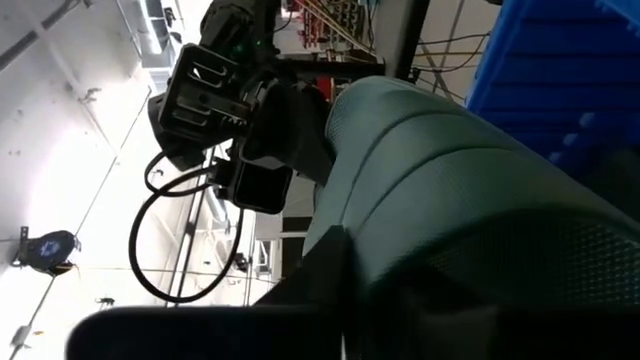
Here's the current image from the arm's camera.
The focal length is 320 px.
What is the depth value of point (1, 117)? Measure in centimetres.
around 211.0 cm

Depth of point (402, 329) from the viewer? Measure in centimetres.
around 6.3 cm

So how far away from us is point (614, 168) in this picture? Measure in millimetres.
around 298 mm

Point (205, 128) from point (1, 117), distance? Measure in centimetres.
around 278.6 cm

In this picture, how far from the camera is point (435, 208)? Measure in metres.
around 0.080 m

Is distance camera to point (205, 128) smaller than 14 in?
yes

